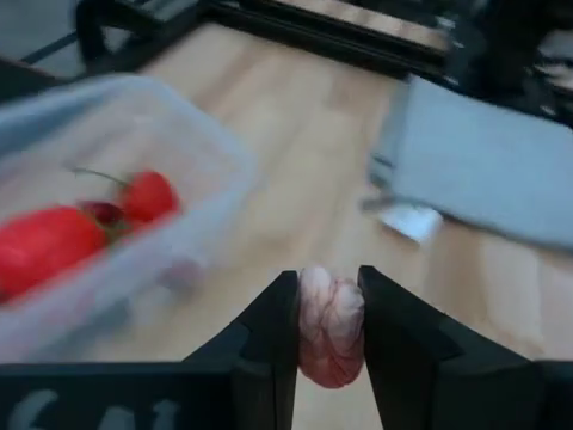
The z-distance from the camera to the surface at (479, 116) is 40.4 centimeters.
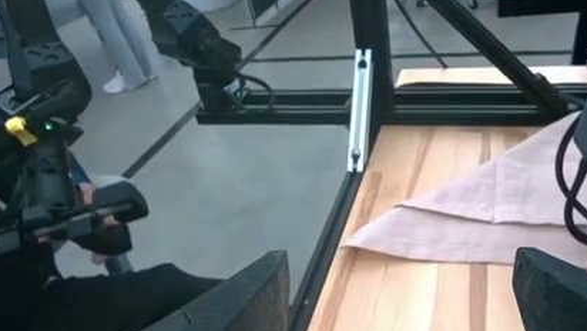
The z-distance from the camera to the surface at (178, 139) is 261.3 centimeters.
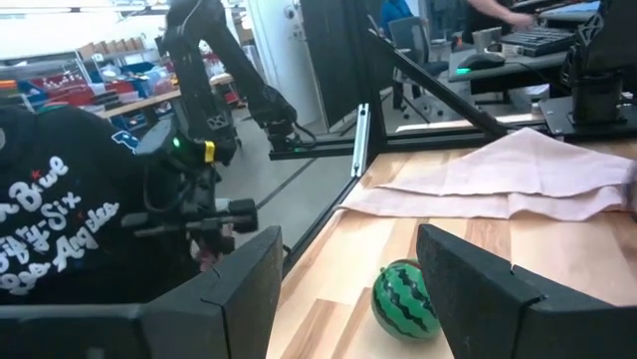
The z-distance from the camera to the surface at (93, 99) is 251.4 centimeters.
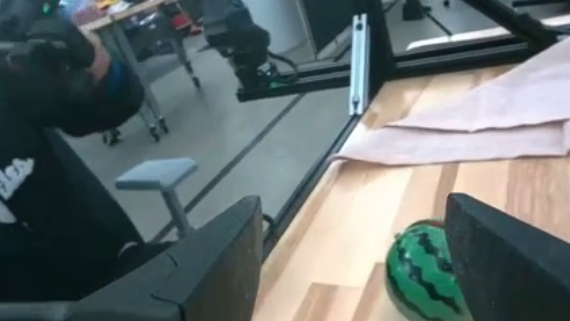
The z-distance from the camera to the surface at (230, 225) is 8.8 centimeters.
